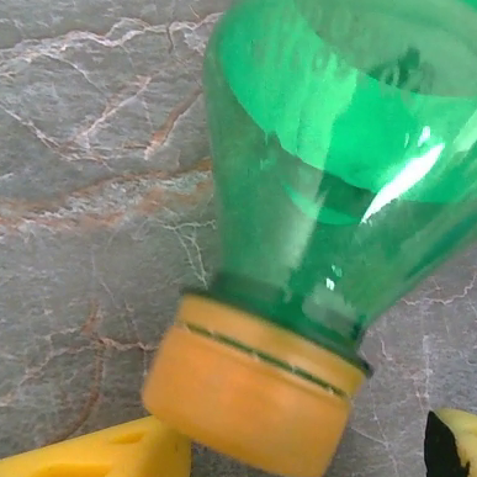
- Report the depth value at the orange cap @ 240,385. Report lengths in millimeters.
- 61 millimeters
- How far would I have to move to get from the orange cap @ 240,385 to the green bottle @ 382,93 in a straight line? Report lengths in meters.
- 0.042 meters
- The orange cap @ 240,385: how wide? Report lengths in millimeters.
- 17 millimeters
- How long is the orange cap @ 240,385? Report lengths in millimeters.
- 27 millimeters
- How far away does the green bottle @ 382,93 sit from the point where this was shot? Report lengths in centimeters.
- 6.3 centimeters
